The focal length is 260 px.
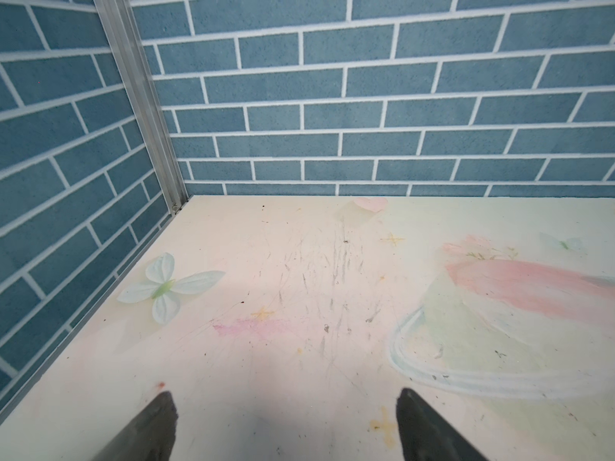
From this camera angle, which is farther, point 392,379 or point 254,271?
point 254,271

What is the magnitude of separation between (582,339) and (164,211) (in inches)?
22.76

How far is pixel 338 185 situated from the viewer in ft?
1.612

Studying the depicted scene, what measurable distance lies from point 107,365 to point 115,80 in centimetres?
36.8

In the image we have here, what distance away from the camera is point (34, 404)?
0.180 m

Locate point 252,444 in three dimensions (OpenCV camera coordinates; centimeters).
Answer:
(-3.9, 13.9, 16.7)

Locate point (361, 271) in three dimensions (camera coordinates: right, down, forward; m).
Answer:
(0.060, 0.047, 0.306)

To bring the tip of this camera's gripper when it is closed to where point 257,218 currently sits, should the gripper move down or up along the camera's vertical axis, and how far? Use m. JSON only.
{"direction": "up", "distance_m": 0.074}

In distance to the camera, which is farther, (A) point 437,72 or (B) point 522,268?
(A) point 437,72

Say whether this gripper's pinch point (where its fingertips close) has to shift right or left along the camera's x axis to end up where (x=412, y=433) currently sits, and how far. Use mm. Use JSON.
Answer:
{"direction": "right", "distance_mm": 42}

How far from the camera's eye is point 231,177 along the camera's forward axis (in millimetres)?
496

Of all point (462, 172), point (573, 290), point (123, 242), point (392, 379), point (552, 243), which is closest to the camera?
point (392, 379)

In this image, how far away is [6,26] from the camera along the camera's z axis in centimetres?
23.7

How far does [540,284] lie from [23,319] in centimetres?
54.2

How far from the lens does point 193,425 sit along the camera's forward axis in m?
0.174

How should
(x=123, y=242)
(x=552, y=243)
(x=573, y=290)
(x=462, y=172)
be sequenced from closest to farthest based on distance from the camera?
1. (x=573, y=290)
2. (x=552, y=243)
3. (x=123, y=242)
4. (x=462, y=172)

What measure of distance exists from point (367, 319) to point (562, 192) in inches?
17.03

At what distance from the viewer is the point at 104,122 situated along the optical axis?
34.7 centimetres

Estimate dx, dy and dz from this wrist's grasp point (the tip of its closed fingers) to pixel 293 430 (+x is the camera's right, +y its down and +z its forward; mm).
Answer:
(-1, 76, 85)

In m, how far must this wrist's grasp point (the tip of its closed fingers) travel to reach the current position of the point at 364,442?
0.122

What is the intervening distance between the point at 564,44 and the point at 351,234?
335 mm

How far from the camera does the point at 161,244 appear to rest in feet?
1.151

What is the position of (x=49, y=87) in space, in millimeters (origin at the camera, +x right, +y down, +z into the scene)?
(-288, -149, 274)

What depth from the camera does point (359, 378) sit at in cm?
20.6

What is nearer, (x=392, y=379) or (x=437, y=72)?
(x=392, y=379)

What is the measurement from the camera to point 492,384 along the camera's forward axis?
206mm

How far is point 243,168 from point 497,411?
0.454 metres
